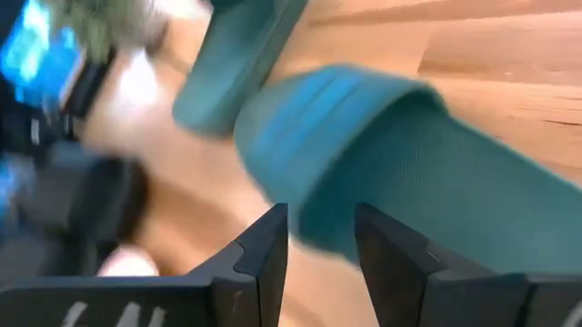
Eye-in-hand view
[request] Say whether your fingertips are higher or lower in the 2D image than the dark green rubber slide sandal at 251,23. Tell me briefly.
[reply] The fingertips are lower in the 2D image.
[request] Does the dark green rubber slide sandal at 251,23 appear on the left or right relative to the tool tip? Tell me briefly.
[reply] It's left for the dark green rubber slide sandal at 251,23.
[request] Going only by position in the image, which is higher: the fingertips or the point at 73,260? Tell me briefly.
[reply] In the image, the fingertips appear higher than the point at 73,260.
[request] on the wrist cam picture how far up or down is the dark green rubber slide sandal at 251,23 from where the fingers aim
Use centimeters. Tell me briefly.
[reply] That's 8.4 centimeters up, gripper frame.
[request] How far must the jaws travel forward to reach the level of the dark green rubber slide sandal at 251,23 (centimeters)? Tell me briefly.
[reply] The dark green rubber slide sandal at 251,23: 21.8 centimeters.
